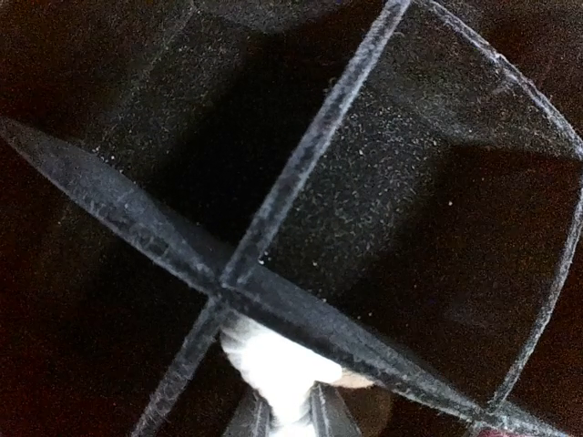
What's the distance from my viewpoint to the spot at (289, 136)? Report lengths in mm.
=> The estimated depth of the spot at (289, 136) from the camera is 111 millimetres.
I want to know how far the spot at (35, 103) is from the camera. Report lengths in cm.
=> The depth of the spot at (35, 103) is 6.9 centimetres.
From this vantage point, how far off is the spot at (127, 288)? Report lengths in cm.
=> The spot at (127, 288) has a depth from the camera of 10.8 centimetres.
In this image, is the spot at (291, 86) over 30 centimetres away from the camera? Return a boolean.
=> False
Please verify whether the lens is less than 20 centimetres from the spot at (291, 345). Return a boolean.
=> True
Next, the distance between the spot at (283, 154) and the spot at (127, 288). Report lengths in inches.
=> The estimated distance from the spot at (127, 288) to the spot at (283, 154) is 3.1 inches.
